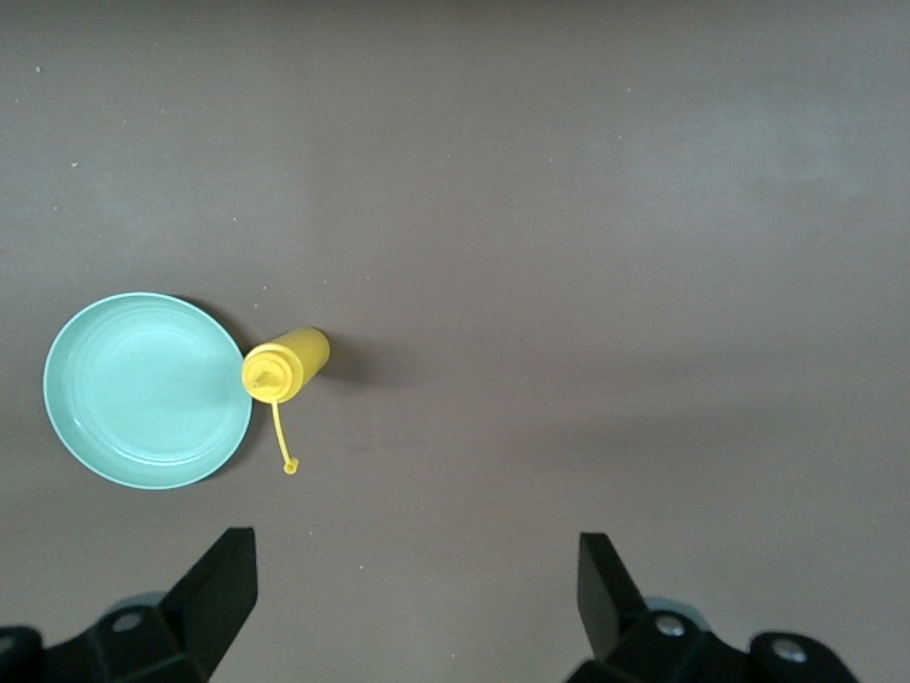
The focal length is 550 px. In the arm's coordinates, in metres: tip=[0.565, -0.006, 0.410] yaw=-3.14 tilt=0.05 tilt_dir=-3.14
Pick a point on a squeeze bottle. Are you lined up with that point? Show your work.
Squeeze bottle: at (286, 363)
Spot straight below the gripper: (424, 356)
Gap right in the image ≈ -0.105 m
Gap up in the image ≈ 0.016 m
Image right, in the arm's axes = (cos(yaw), sin(yaw)) = (cos(-3.14), sin(-3.14)) = (-1.000, -0.002)
Image up, in the arm's axes = (-sin(yaw), cos(yaw)) = (0.002, -1.000)
Move = gap right * image right + gap up * image up = -0.105 * (-1.000, -0.002) + 0.016 * (0.002, -1.000) = (0.105, -0.016) m
New position = tip + move = (0.565, -0.006) + (0.105, -0.016) = (0.670, -0.022) m
Length of the move = sqrt(0.105^2 + (-0.016)^2) = 0.106 m
Lined up (within 0.02 m)? 0.106 >= 0.02, so no
